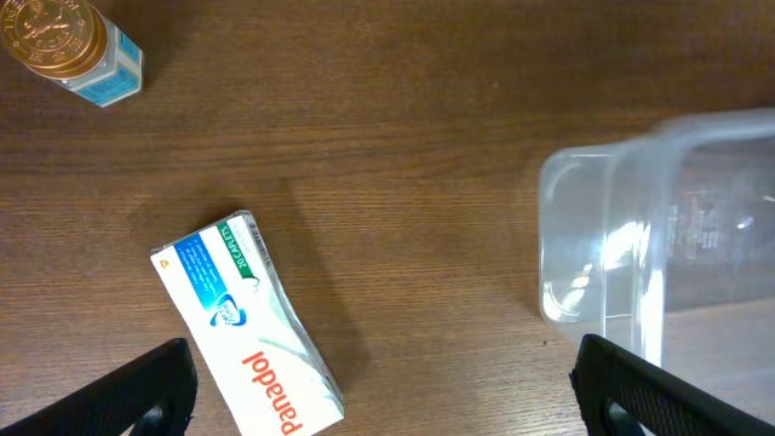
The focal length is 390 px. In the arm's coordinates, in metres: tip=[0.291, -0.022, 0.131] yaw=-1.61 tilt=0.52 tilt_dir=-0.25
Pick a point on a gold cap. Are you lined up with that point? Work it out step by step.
Gold cap: pixel (55, 32)
Spot straight below the gripper: (358, 287)
Error right in the image ≈ -0.137 m
Error up in the image ≈ 0.118 m
Image right, in the arm's axes = (cos(yaw), sin(yaw)) = (cos(-1.61), sin(-1.61)) = (-0.039, -0.999)
Image up, in the arm's axes = (-sin(yaw), cos(yaw)) = (0.999, -0.039)
Move = error right × image right + error up × image up = -0.137 × (-0.039, -0.999) + 0.118 × (0.999, -0.039) = (0.123, 0.132) m
Goal = tip + move = (0.291, -0.022) + (0.123, 0.132) = (0.414, 0.110) m
Length of the move = √(0.123² + 0.132²) = 0.180 m
Lined up (within 0.02 m)? 0.180 ≥ 0.02, so no
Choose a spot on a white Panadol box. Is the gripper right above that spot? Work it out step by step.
White Panadol box: pixel (273, 377)
Spot straight below the gripper: (358, 287)
Error right in the image ≈ -0.043 m
Error up in the image ≈ -0.041 m
Image right, in the arm's axes = (cos(yaw), sin(yaw)) = (cos(-1.61), sin(-1.61)) = (-0.039, -0.999)
Image up, in the arm's axes = (-sin(yaw), cos(yaw)) = (0.999, -0.039)
Move = error right × image right + error up × image up = -0.043 × (-0.039, -0.999) + (-0.041) × (0.999, -0.039) = (-0.039, 0.045) m
Goal = tip + move = (0.291, -0.022) + (-0.039, 0.045) = (0.252, 0.023) m
Length of the move = √((-0.039)² + 0.045²) = 0.060 m
Lined up (within 0.02 m)? 0.060 ≥ 0.02, so no
